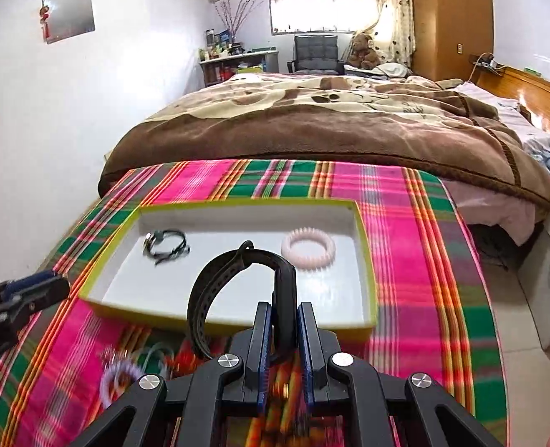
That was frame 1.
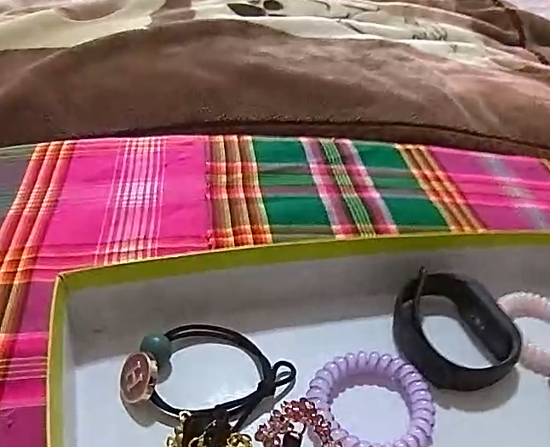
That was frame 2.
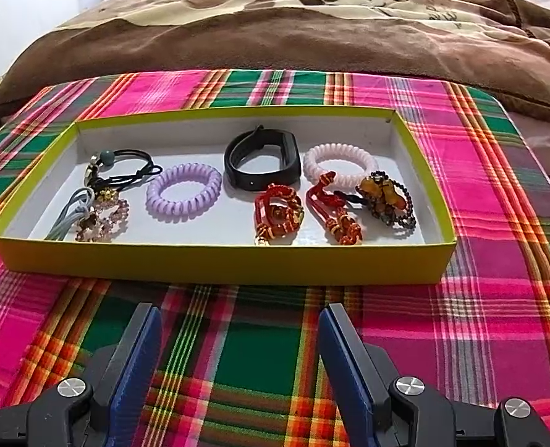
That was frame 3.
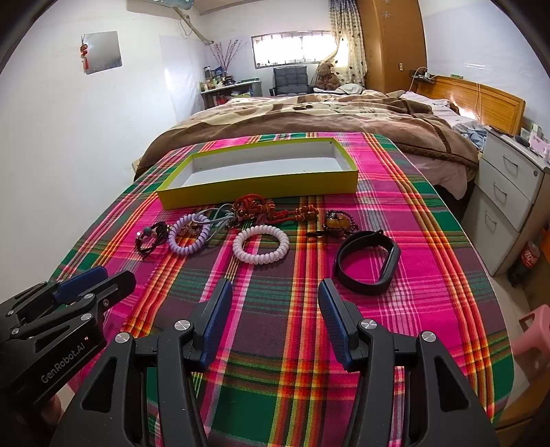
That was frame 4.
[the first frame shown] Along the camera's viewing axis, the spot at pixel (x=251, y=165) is 42.9 centimetres out.
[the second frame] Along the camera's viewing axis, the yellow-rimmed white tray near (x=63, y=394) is 16.4 centimetres out.
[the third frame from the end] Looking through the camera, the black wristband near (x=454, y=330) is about 23.9 centimetres away.
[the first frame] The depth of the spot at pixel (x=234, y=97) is 98.2 centimetres.
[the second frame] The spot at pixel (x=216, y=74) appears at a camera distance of 69.1 centimetres.
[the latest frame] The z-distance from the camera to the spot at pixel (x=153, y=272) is 19.7 centimetres.
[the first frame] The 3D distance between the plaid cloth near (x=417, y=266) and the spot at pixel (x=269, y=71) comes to 268.7 centimetres.
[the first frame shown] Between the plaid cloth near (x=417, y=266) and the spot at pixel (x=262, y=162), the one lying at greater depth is the spot at pixel (x=262, y=162).
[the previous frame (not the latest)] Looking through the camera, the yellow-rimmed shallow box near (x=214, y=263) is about 19.1 centimetres away.
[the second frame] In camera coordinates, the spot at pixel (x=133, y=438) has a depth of 17.5 centimetres.
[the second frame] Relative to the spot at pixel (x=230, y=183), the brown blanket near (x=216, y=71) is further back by 36.6 centimetres.
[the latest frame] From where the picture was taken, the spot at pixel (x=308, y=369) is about 11.4 centimetres away.
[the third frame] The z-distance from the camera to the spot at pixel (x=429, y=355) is 17.1 centimetres.
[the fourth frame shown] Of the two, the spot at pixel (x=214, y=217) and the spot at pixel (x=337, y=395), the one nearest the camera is the spot at pixel (x=337, y=395).
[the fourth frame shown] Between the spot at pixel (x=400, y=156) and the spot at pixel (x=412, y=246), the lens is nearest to the spot at pixel (x=412, y=246).
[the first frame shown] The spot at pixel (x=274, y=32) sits 230.1 centimetres from the camera.
